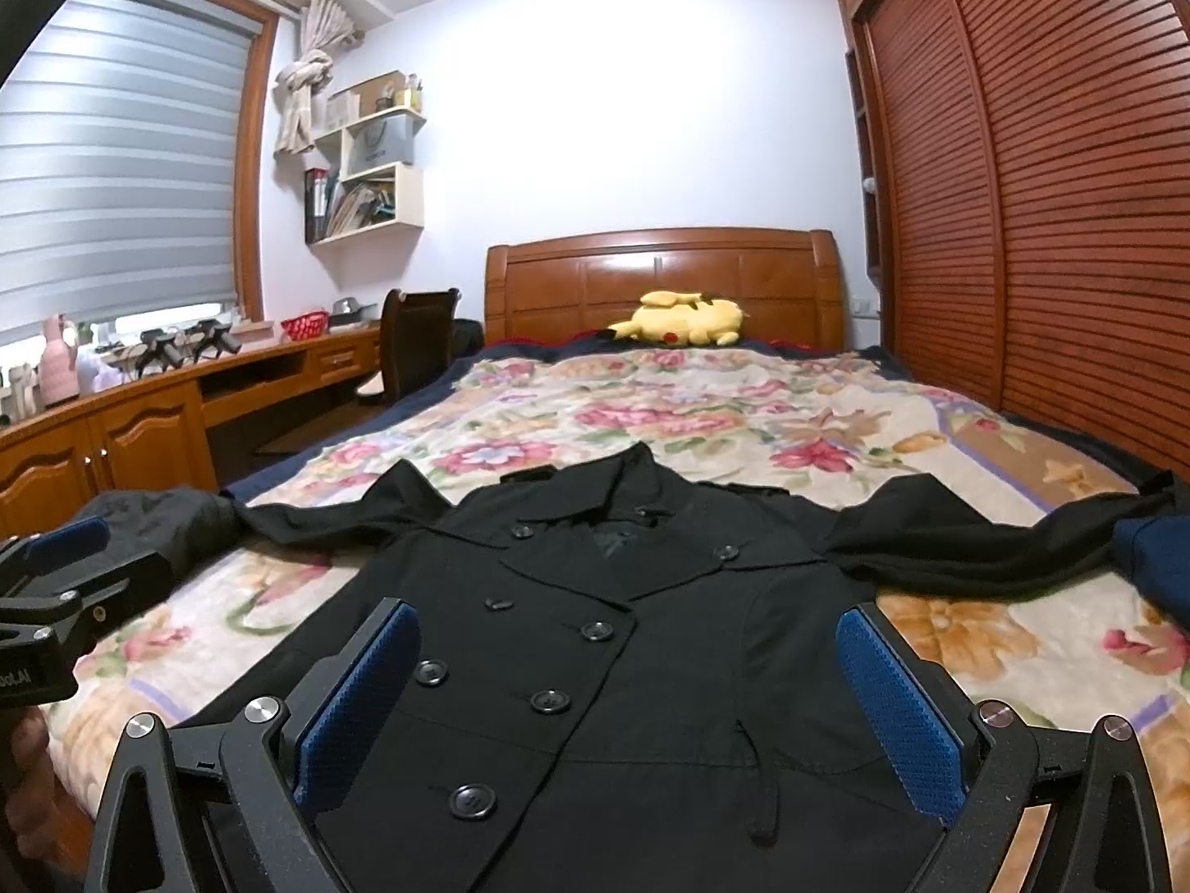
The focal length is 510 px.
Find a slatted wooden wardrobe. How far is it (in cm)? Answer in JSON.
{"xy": [1022, 186], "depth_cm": 66.6}
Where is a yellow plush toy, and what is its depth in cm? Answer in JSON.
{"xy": [675, 320], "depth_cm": 170.3}
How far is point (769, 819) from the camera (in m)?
0.178
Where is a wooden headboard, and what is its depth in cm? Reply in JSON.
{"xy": [548, 290], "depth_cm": 195.5}
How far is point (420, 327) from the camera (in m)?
1.465
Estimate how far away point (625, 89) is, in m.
1.745
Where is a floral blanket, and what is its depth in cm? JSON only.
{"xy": [826, 431], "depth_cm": 84.1}
